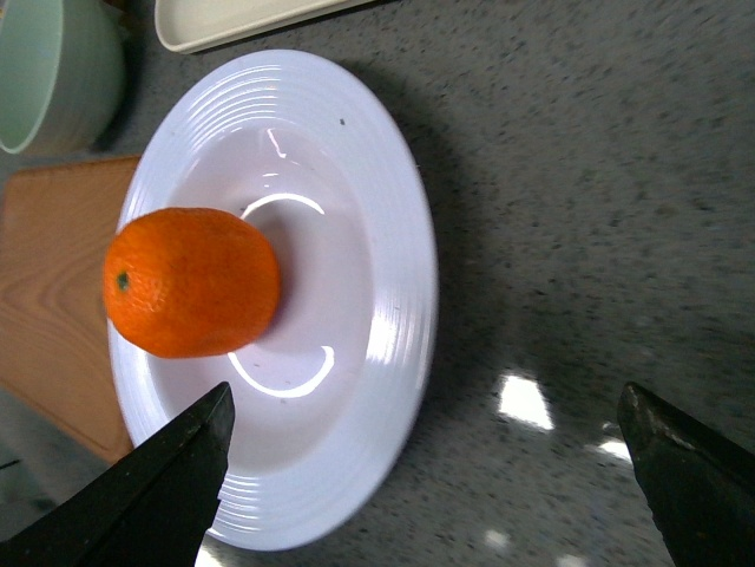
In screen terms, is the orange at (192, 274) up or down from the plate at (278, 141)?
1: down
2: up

1

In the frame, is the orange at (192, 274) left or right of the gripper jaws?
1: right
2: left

2

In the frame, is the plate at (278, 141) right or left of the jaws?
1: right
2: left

2

